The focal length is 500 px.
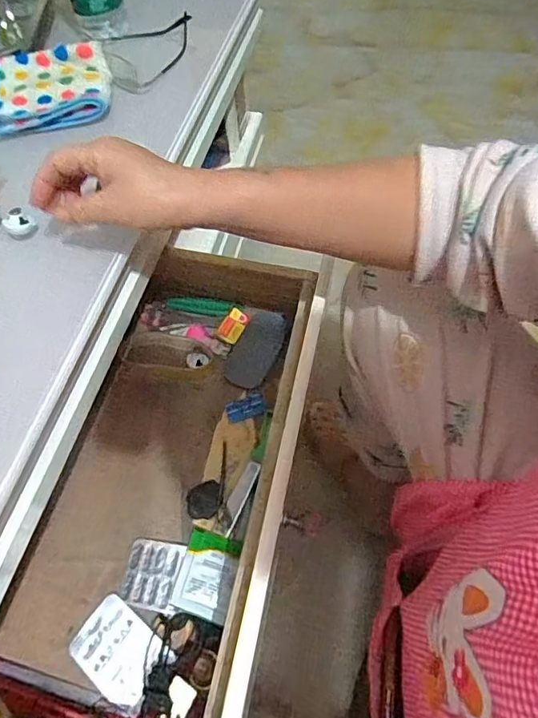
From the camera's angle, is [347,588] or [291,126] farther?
[291,126]

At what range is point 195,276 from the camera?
0.603 m

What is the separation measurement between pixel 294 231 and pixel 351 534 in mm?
551

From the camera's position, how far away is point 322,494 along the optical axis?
799mm

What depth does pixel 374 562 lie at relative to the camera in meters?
0.765

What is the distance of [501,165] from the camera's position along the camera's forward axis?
30.7cm

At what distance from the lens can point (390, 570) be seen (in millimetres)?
462

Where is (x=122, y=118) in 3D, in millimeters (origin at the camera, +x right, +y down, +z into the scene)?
(-227, -372, 713)

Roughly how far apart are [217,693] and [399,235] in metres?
0.345

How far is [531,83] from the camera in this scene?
1437mm

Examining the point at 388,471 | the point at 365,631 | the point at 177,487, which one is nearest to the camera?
the point at 177,487

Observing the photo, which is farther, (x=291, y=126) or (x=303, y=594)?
(x=291, y=126)

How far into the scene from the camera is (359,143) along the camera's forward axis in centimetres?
130.3

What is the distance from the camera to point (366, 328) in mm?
490

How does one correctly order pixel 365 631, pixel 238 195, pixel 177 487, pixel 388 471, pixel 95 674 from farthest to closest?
pixel 365 631 > pixel 388 471 > pixel 177 487 > pixel 95 674 > pixel 238 195

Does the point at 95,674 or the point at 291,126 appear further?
the point at 291,126

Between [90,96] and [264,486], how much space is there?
42.4cm

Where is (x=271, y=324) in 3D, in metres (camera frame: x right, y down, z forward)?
(0.001, -0.045, 0.588)

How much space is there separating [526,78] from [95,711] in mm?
1768

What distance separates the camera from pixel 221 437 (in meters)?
0.540

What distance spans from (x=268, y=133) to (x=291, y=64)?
0.365 metres

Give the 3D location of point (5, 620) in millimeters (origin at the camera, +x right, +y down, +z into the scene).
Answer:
(-233, 223, 465)

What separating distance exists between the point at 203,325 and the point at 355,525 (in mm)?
387
